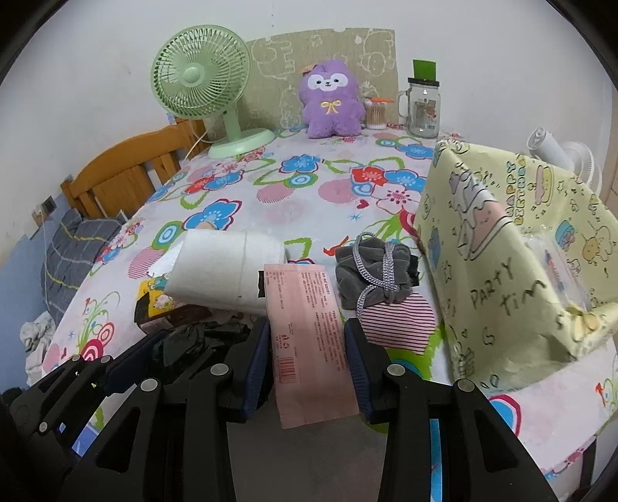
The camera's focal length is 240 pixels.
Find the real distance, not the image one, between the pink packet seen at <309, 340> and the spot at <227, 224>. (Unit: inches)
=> 8.1 inches.
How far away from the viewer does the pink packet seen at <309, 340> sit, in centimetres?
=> 11.4 centimetres.
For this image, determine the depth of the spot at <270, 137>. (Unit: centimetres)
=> 50.0 centimetres.
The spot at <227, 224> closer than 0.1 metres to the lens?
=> No.
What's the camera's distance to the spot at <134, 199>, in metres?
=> 0.748 metres.
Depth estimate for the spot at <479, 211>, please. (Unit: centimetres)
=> 9.2 centimetres.
